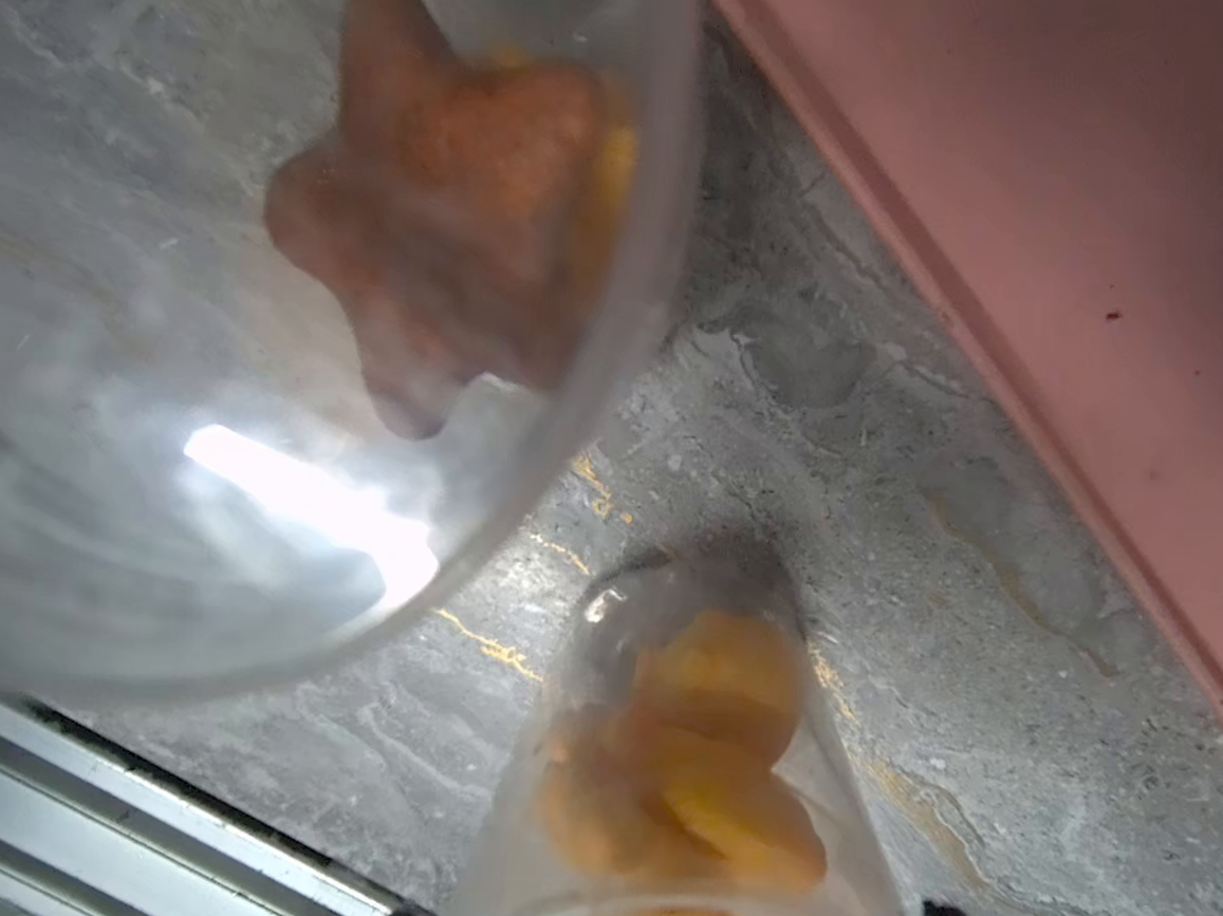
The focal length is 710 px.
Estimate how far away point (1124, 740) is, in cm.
17.6
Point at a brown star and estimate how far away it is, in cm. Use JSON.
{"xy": [445, 206], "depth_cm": 8.2}
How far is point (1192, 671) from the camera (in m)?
0.156
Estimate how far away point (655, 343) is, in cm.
15.5
